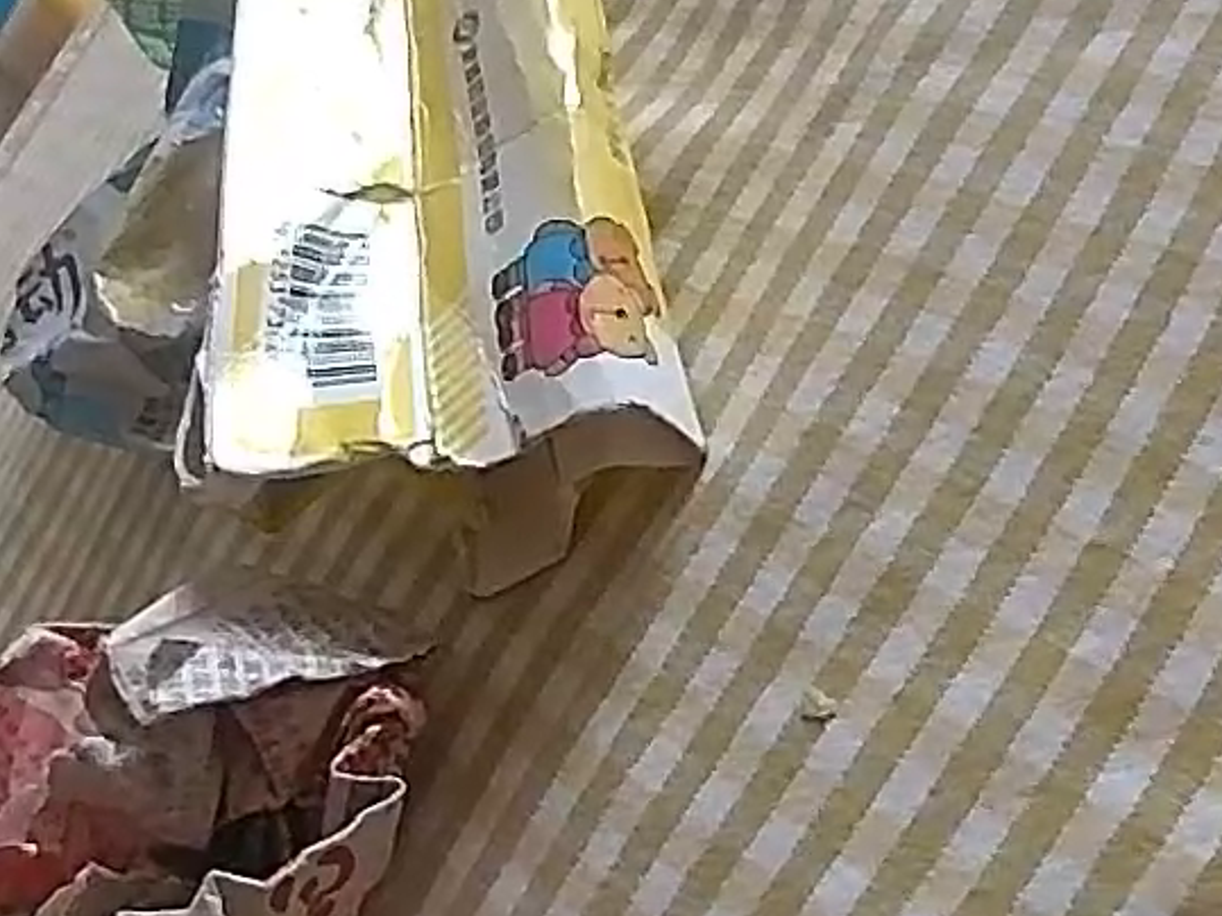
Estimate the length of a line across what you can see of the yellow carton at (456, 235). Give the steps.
True span ≈ 5.9 cm
Edge pixels: (216, 289), (639, 194)
Apparent span = sqrt((639 - 216)^2 + (289 - 194)^2) = 434 px
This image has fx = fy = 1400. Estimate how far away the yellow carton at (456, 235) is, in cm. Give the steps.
Depth = focal length * true span / apparent span = 1400 * 5.9 / 434 = 19.0 cm
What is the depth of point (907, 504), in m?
0.161
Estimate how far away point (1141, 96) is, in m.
0.161
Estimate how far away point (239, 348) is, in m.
0.169
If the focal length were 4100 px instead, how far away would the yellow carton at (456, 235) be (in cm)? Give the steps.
Depth = focal length * true span / apparent span = 4100 * 5.9 / 434 = 55.7 cm
